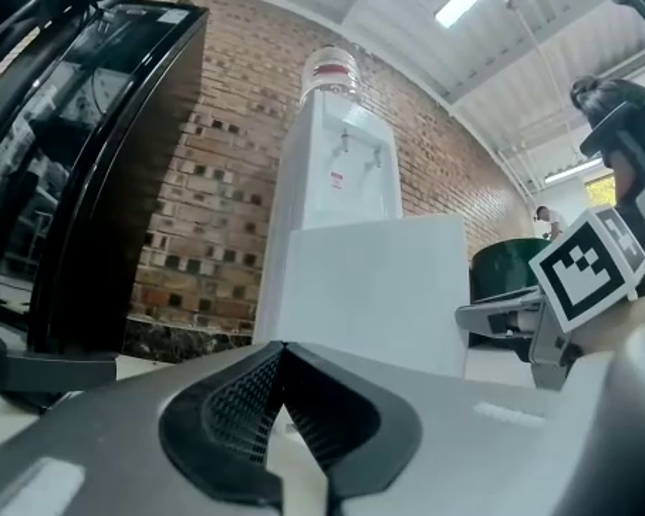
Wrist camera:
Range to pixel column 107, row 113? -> 20.8 centimetres
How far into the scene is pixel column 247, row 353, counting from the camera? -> 9.3 centimetres
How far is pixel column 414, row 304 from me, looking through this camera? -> 30.0 centimetres
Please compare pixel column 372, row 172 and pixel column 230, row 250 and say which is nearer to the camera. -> pixel column 372, row 172
